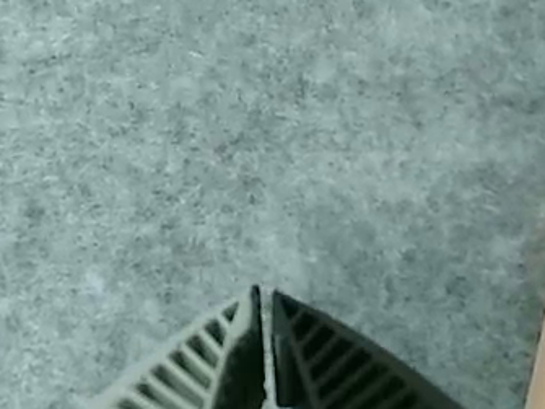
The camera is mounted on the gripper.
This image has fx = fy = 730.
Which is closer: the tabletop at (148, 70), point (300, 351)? point (300, 351)
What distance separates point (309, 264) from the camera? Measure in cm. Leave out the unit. 18.1
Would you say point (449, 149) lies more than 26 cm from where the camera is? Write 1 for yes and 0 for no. 0
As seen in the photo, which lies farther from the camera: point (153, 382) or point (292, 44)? point (292, 44)
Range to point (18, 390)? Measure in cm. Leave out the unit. 18.0
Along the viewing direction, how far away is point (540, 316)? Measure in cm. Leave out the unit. 17.4
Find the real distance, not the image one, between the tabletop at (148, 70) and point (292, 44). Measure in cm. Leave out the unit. 3.8
